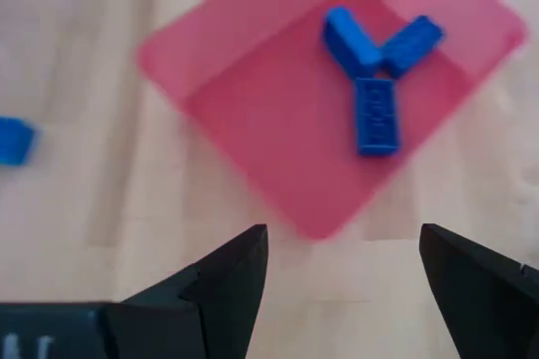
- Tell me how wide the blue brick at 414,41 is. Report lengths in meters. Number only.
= 0.032
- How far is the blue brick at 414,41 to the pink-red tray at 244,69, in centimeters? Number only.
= 15.9
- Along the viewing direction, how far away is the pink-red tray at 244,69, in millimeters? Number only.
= 293
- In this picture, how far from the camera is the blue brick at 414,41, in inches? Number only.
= 11.7
